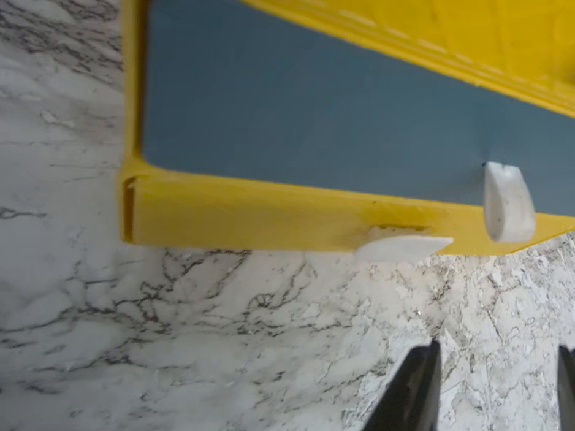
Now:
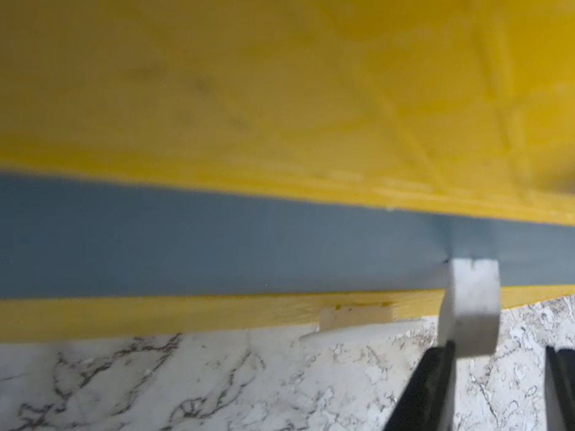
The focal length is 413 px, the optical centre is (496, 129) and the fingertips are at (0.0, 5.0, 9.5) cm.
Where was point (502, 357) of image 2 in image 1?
[505, 291]
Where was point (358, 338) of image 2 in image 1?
[391, 256]
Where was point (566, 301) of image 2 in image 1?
[559, 251]
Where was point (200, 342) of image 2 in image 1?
[267, 252]
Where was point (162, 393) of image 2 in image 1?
[241, 286]
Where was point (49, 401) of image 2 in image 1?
[161, 282]
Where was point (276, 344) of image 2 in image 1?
[324, 260]
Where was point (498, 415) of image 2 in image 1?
[503, 337]
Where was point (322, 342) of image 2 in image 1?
[362, 260]
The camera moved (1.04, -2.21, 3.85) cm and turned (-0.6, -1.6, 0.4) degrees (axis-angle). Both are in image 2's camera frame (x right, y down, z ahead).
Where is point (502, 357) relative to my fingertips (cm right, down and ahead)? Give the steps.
In image 1: (505, 291)
Lens distortion: small
With the camera's turn undone = (505, 291) rotated by (0.6, 1.6, -0.4) degrees = (518, 286)
Parallax in y = 286 - 357 = -71 px
Pixels from centre = 286 - 129 = 157 px
Depth = (focal length · move down - pixels from centre · move ahead) / parallax = (413 · (-2.21) - 157 · 3.85) / (-71) = (-912.73 - 604.45) / (-71) = -1517.18 / (-71) = 21.4 cm
Right of the camera ≈ 0.3 cm
Down from the camera ≈ 11.1 cm
Offset = (right, down, depth) - fingertips = (0.3, 11.1, 21.4) - (0.0, 5.0, 9.5) = (0.3, 6.1, 11.9) cm
Between the fingers? no
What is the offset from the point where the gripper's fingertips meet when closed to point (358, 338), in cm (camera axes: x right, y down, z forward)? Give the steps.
In image 1: (391, 256)
Lens distortion: small
With the camera's turn undone = (391, 256) rotated by (0.6, 1.6, -0.4) degrees = (404, 251)
Parallax in y = 251 - 338 = -87 px
Pixels from centre = 251 - 129 = 122 px
Depth = (focal length · move down - pixels from centre · move ahead) / parallax = (413 · (-2.21) - 122 · 3.85) / (-87) = (-912.73 - 469.7) / (-87) = -1382.43 / (-87) = 15.9 cm
Right of the camera ≈ -5.3 cm
Down from the camera ≈ 7.5 cm
Offset = (right, down, depth) - fingertips = (-5.3, 7.5, 15.9) - (0.0, 5.0, 9.5) = (-5.3, 2.5, 6.4) cm
Between the fingers? no
